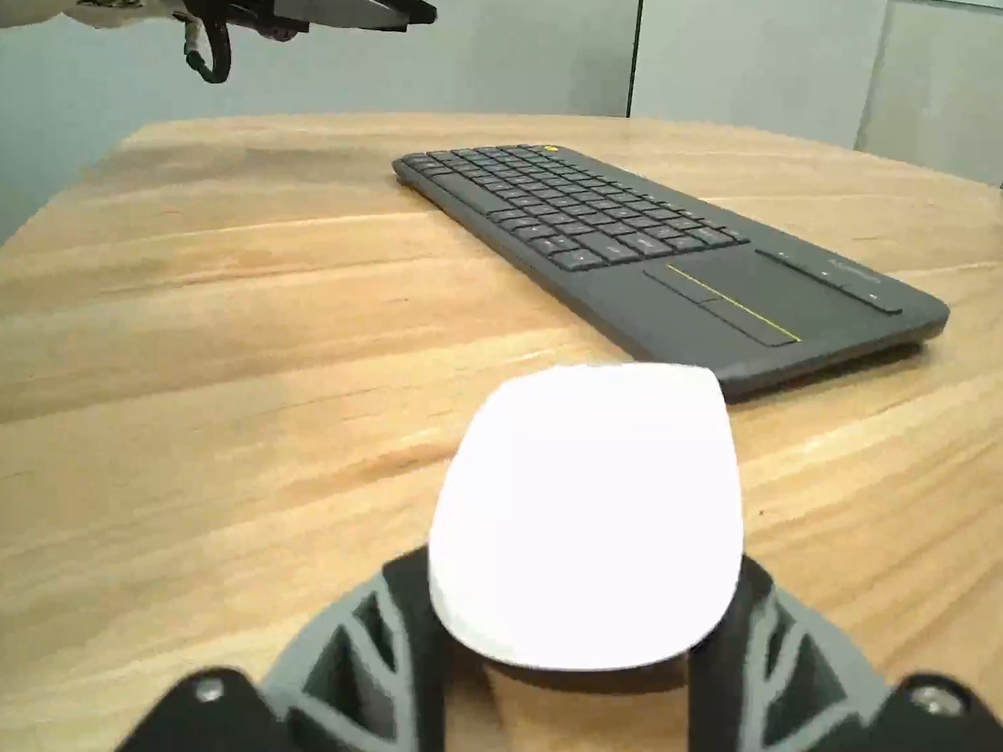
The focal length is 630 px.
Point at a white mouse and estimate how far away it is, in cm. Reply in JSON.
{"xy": [588, 514], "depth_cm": 12.3}
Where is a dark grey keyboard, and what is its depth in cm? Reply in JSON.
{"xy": [577, 217], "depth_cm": 32.2}
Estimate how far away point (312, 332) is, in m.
0.22
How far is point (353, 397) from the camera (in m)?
0.18
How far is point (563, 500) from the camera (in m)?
0.13
